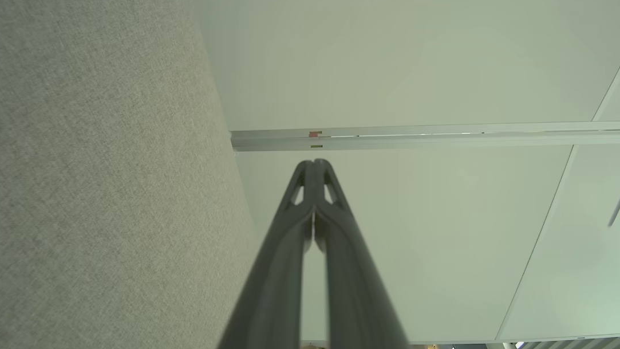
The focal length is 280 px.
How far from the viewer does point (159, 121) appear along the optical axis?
0.776ft

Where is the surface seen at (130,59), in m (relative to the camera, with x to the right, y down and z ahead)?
(-0.136, -0.087, 0.199)

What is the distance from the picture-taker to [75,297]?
163 mm

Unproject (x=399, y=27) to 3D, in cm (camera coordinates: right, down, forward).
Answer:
(19.9, -32.3, 59.1)

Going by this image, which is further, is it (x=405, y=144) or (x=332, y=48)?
(x=405, y=144)

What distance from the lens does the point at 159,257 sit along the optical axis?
0.241m

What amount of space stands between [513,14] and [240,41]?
1.971 feet

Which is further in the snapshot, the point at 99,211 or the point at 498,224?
the point at 498,224

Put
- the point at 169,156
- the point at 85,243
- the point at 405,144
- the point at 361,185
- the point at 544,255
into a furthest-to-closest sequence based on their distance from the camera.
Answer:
the point at 544,255
the point at 361,185
the point at 405,144
the point at 169,156
the point at 85,243

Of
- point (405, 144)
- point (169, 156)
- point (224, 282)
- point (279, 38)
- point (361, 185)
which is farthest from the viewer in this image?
point (361, 185)

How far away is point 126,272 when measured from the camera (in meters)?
0.204

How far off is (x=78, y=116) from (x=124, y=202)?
0.224 feet

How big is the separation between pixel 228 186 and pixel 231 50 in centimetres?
40.1

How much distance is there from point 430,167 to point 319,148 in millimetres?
319

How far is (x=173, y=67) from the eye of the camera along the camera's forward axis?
258 millimetres

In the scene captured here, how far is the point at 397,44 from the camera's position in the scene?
61.3cm

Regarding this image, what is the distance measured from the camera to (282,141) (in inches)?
31.29

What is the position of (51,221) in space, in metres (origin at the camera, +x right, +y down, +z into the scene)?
(-0.141, 0.026, 0.146)

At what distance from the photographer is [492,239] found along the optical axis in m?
0.915

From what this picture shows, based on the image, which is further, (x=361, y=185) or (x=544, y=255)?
(x=544, y=255)

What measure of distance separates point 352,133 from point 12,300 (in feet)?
2.280

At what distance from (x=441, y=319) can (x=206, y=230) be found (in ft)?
3.795

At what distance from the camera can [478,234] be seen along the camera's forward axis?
90.8 cm
